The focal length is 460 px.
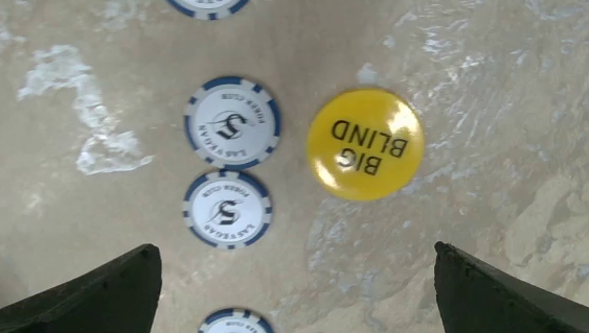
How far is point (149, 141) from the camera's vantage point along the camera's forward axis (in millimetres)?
195

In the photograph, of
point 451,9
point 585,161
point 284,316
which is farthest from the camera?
point 284,316

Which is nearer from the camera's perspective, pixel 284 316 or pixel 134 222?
pixel 134 222

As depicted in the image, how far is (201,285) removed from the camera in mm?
224

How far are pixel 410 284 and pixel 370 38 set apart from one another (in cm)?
12.2

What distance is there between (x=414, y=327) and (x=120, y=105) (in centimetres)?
18.1

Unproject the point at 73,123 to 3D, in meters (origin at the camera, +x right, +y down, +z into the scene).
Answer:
(-0.092, -0.018, 0.192)

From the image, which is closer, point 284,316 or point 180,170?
point 180,170

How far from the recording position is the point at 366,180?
0.197 meters

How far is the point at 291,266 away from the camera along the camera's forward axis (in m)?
0.221

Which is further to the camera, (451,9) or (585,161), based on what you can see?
(585,161)

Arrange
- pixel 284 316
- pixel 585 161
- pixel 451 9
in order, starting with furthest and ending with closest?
pixel 284 316
pixel 585 161
pixel 451 9

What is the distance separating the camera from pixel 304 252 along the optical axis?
21.7 centimetres

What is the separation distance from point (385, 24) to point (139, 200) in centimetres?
13.0

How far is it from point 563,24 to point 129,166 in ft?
0.617

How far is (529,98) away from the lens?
0.621ft

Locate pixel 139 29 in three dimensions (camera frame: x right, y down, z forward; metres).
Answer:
(-0.060, -0.053, 0.178)

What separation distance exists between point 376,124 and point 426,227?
2.34 inches

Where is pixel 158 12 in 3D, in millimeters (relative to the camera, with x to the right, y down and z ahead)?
(-52, -59, 175)

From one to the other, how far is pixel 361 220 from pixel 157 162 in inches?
3.76

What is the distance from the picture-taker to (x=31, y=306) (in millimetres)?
90

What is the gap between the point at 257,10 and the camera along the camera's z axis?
17.5 cm

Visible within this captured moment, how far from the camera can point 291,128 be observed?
0.194 meters
